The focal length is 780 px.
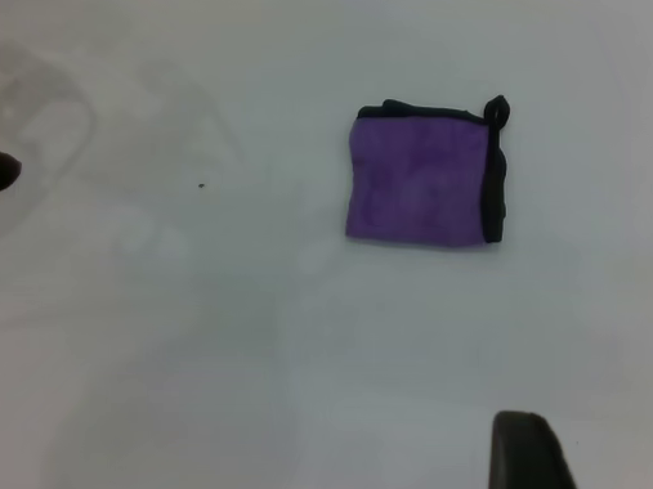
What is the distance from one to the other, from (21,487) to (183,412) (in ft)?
0.338

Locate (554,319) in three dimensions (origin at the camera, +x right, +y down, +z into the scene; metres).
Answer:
(0.150, 0.050, 0.514)

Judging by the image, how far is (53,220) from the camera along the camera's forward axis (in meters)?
0.579

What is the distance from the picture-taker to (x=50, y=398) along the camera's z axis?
504 mm

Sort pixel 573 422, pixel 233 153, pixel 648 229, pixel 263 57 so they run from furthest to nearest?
pixel 263 57 → pixel 233 153 → pixel 648 229 → pixel 573 422

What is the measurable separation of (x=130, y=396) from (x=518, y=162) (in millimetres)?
322

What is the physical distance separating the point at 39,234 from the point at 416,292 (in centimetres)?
27.5

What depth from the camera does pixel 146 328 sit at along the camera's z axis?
527 millimetres

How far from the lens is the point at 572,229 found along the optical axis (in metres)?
0.551

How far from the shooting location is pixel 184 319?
52.9 centimetres

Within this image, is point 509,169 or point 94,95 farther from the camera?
point 94,95

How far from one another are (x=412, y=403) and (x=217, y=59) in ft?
1.112

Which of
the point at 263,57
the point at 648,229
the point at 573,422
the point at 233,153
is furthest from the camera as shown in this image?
the point at 263,57

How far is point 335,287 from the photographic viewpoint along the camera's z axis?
21.11 inches

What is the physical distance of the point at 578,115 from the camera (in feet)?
1.989

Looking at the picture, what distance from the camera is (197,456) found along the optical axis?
0.479 meters

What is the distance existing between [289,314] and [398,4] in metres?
0.313

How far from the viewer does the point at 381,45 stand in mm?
658

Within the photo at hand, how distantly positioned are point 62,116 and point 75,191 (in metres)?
0.078

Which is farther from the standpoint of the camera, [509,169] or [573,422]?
[509,169]

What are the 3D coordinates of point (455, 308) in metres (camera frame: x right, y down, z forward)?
(0.086, 0.043, 0.523)

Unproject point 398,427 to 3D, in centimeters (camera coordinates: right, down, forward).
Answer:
(4.4, 11.3, 48.1)

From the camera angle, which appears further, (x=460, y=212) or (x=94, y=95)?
(x=94, y=95)
